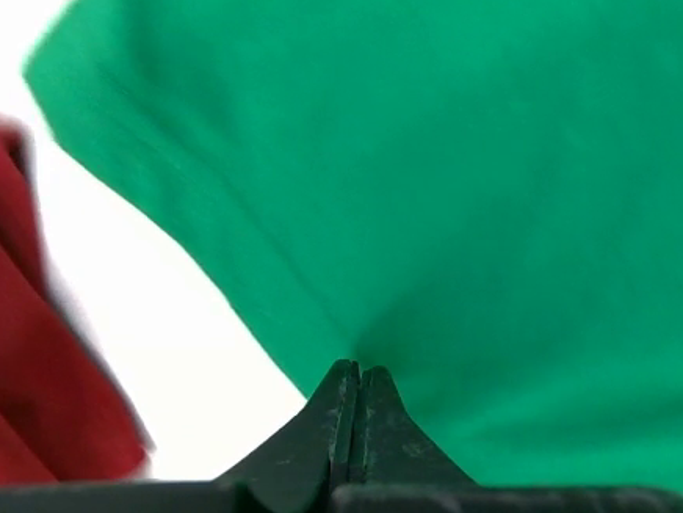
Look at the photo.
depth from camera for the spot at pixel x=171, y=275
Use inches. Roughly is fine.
roughly 7 in
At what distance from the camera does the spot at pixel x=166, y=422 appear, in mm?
roughly 197 mm
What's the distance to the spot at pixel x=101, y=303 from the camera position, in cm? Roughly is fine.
roughly 18 cm
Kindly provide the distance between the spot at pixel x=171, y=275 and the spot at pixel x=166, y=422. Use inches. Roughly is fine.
roughly 2 in
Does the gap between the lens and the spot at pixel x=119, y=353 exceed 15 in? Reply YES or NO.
NO
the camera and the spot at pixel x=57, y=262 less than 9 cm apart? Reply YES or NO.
NO
